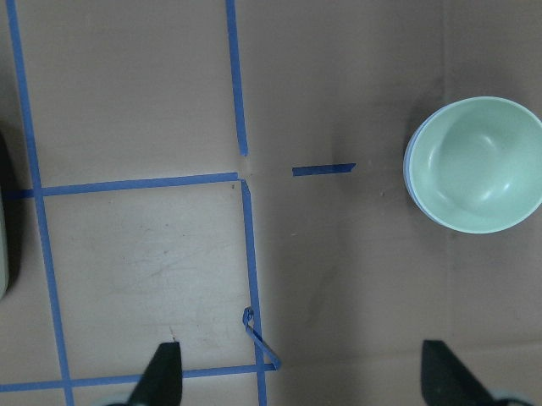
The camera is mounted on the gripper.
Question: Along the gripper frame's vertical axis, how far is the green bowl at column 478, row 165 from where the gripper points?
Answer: 7.1 cm up.

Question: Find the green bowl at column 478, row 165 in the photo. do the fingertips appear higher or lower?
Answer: Lower.

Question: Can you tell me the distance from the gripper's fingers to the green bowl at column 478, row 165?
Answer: Approximately 37.6 cm.

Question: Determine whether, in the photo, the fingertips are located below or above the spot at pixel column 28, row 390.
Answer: Above.

